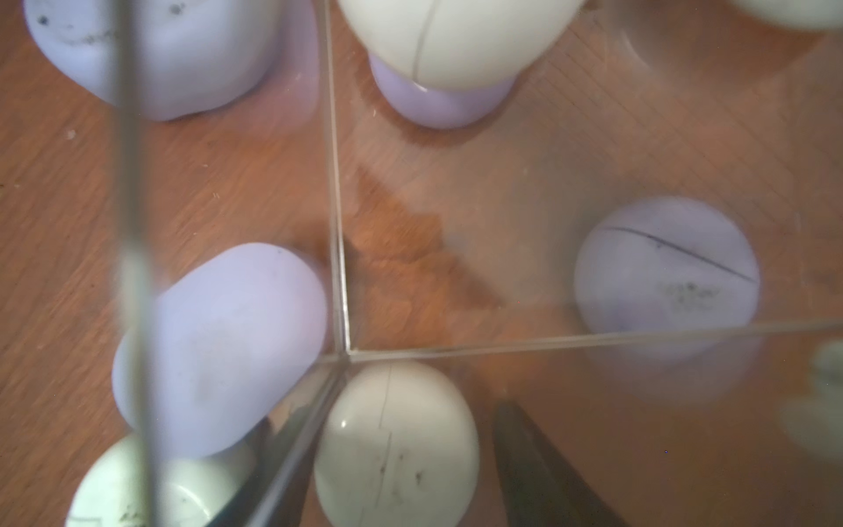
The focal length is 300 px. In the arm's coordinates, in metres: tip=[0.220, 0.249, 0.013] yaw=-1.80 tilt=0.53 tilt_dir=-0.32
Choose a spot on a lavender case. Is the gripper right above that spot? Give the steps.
Lavender case: pixel (666, 277)
Where the gripper would land: (410, 427)
Offset right in the picture: about 0.074 m
Offset up in the picture: about 0.045 m
Picture right, in the arm's axes = (cos(yaw), sin(yaw)) = (cos(-1.80), sin(-1.80)) = (-0.227, -0.974)
Picture up, in the arm's axes = (-sin(yaw), cos(yaw)) = (0.974, -0.227)
Move = offset right * picture right + offset up * picture up = 0.074 * (-0.227, -0.974) + 0.045 * (0.974, -0.227) = (0.027, -0.082) m
Target = tip + move = (0.220, 0.249) + (0.027, -0.082) = (0.247, 0.167) m
Length of the move = sqrt(0.027^2 + (-0.082)^2) = 0.086 m
Lined up (within 0.02 m)? 0.086 >= 0.02, so no
